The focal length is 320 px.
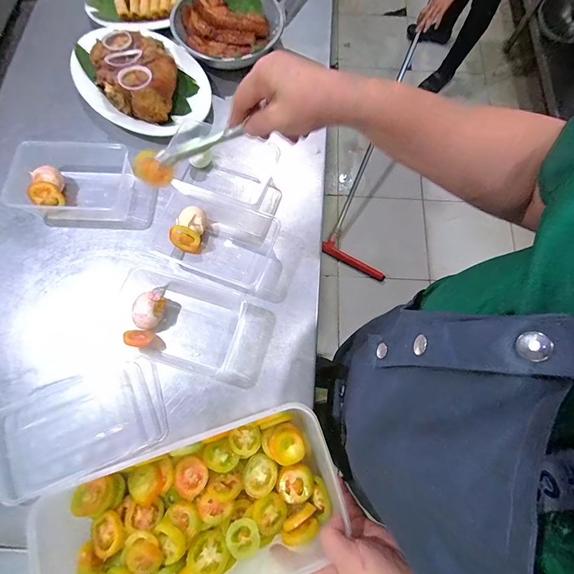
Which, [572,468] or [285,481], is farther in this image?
[285,481]

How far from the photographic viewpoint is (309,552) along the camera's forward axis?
366 millimetres

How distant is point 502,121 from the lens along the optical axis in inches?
11.46

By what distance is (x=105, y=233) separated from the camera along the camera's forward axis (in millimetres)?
532

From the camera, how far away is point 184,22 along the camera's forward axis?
65.0 cm

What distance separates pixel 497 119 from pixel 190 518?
1.744ft

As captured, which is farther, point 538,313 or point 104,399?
point 104,399

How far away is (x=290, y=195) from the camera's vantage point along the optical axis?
1.850ft

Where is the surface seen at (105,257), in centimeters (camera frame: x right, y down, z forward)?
(-29.4, -4.7, 52.2)

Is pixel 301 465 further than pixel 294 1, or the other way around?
pixel 294 1

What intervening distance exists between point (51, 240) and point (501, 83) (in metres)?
2.493

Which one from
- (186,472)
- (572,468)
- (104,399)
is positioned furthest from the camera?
(104,399)

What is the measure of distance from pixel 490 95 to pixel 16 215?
98.14 inches

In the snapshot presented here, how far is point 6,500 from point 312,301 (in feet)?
1.569

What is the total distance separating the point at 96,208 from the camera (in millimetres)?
545

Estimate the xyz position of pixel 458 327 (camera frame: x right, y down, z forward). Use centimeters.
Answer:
(10.8, 2.5, 20.4)

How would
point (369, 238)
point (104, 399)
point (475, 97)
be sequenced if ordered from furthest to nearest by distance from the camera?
point (475, 97) > point (369, 238) > point (104, 399)

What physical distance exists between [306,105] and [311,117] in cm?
1.2

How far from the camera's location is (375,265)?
1483mm

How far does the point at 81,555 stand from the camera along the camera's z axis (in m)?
0.375

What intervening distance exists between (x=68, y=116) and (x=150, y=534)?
69.9cm

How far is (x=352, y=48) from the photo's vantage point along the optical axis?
6.572ft

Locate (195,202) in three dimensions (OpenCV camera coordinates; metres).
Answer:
(-0.154, -0.142, 0.544)
